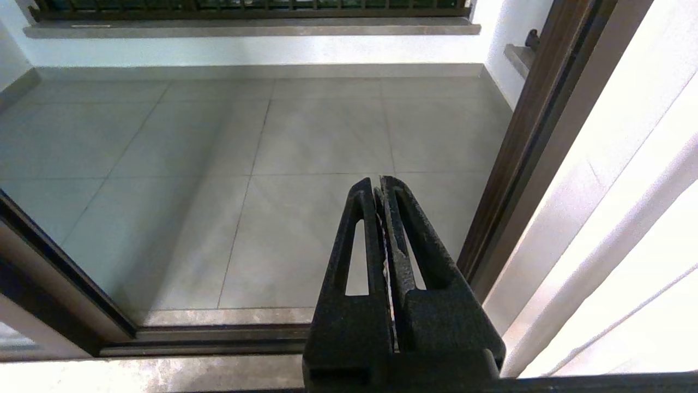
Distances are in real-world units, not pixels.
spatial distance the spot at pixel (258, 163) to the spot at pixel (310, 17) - 0.91 m
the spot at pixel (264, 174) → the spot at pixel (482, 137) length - 0.96 m
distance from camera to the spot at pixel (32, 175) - 1.41 m
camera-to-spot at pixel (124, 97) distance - 1.77 m
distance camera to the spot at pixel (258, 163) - 1.45 m
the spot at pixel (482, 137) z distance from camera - 1.56 m
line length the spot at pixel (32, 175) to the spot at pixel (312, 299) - 1.29 m
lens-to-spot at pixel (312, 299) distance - 1.04 m
